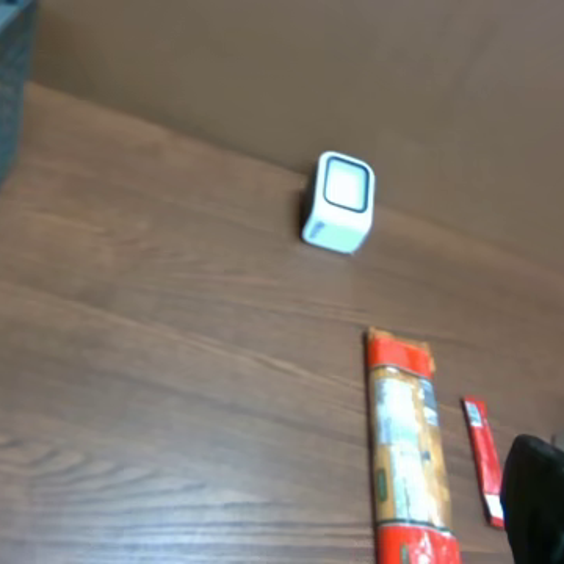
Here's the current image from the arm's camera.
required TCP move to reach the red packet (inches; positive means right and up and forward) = (1.9, 0.2, -0.2)
